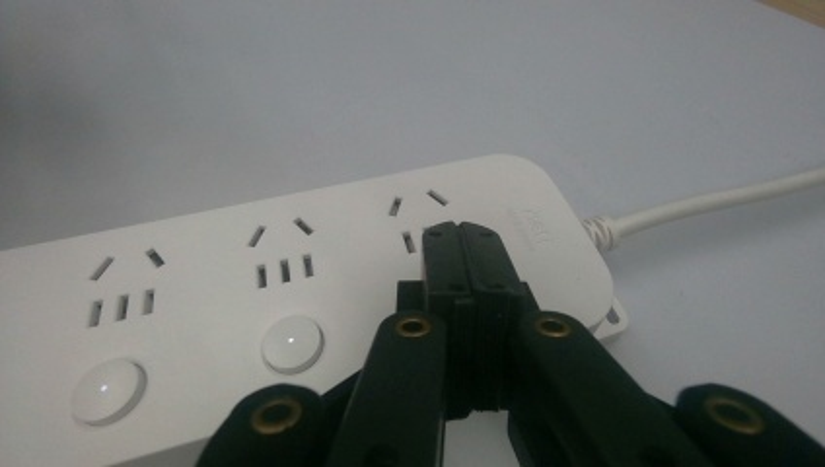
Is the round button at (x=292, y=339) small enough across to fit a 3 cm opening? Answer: Yes
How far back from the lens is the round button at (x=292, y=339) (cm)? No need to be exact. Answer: Roughly 10 cm.
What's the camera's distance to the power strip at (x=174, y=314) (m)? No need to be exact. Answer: The power strip at (x=174, y=314) sits about 0.11 m away.
